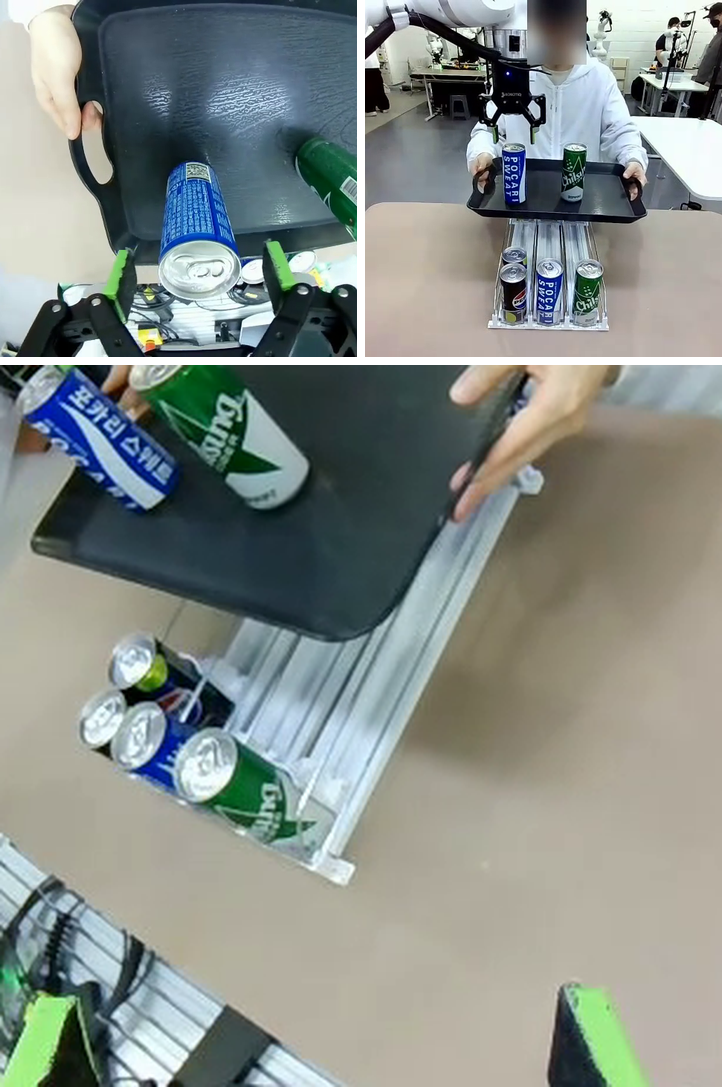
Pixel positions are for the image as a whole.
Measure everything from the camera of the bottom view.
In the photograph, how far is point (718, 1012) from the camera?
1.539 ft

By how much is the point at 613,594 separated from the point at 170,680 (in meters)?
0.35

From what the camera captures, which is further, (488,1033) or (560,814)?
(560,814)

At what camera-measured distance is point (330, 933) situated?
624mm

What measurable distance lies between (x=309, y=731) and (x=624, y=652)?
26.2cm

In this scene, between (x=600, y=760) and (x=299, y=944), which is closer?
(x=600, y=760)

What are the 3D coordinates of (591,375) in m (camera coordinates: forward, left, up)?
(0.477, -0.140, 0.212)

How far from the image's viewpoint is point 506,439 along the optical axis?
1.575ft

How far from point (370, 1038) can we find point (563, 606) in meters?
0.35

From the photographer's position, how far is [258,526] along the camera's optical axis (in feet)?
1.91

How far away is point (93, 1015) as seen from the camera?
0.88 meters

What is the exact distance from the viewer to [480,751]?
0.63 meters

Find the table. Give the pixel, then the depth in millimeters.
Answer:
(716, 765), 533 millimeters

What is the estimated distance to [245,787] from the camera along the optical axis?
0.56 metres

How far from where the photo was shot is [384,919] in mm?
607

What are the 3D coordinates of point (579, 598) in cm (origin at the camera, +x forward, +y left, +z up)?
(63.7, -16.7, 9.7)

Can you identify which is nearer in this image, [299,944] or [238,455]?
[238,455]

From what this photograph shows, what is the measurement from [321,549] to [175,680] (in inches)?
8.10
